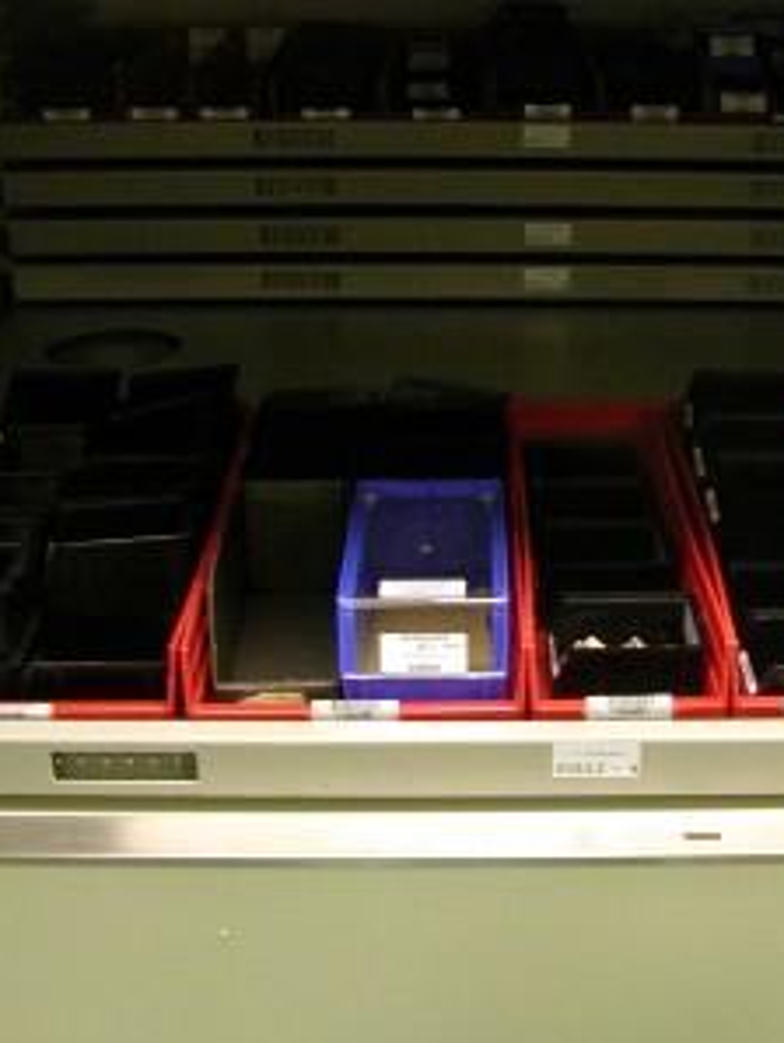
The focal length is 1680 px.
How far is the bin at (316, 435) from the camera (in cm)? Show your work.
Edge pixels: (248, 435), (370, 434)
Actual size ≈ 13.0 cm
Apparent size = √((370 − 248)² + (435 − 434)²) = 122 px
Distance = focal length × actual size / apparent size = 1680 × 13.0 / 122 = 179.0 cm
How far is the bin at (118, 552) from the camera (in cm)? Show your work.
Edge pixels: (43, 556), (195, 556)
Actual size ≈ 13.6 cm
Apparent size = 195 − 43 = 152 px
Distance = focal length × actual size / apparent size = 1680 × 13.6 / 152 = 150.3 cm
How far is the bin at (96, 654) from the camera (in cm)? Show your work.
Edge pixels: (24, 664), (168, 664)
Actual size ≈ 12.3 cm
Apparent size = 168 − 24 = 144 px
Distance = focal length × actual size / apparent size = 1680 × 12.3 / 144 = 143.5 cm
